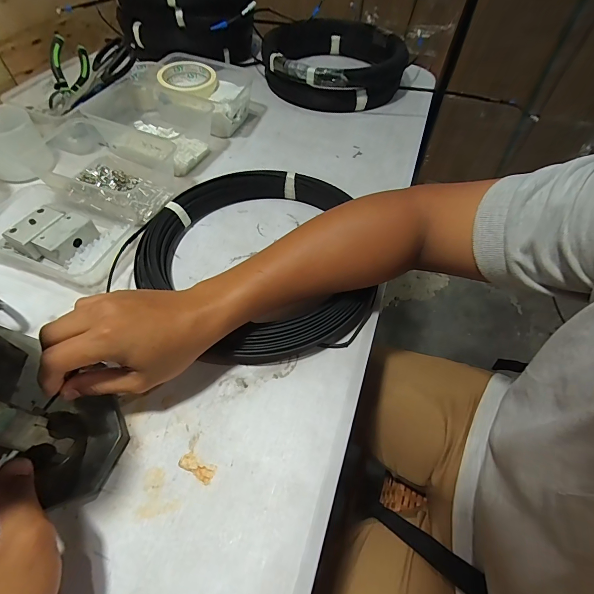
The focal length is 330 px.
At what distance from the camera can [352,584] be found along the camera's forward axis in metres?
0.377

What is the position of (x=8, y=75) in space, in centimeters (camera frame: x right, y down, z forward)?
(-61.1, -46.7, 69.8)

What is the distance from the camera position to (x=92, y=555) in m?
0.256

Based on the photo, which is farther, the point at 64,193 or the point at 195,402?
the point at 64,193

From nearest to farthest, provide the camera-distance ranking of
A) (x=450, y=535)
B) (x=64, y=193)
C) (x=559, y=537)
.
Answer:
(x=559, y=537) → (x=450, y=535) → (x=64, y=193)

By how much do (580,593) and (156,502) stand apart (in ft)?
0.974

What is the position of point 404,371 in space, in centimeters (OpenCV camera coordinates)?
(15.6, 10.9, 47.9)

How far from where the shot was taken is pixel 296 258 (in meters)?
0.314

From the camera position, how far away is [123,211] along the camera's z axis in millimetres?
454

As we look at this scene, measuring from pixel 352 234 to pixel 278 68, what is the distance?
18.70 inches

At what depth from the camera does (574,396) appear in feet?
0.785

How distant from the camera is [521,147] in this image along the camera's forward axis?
1.221 m

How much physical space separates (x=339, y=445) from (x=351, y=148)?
0.486 m

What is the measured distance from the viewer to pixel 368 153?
1.894 ft

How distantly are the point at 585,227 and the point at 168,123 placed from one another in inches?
25.76

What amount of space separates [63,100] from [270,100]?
359 millimetres

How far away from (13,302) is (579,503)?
0.554 meters

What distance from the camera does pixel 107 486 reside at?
283 millimetres

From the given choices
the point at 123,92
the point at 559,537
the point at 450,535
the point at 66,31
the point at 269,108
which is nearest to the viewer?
the point at 559,537

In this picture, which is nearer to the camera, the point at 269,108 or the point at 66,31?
the point at 269,108

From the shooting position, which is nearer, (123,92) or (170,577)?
(170,577)

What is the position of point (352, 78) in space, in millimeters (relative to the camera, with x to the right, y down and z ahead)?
(99, -390, 590)

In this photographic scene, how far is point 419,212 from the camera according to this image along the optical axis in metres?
0.316
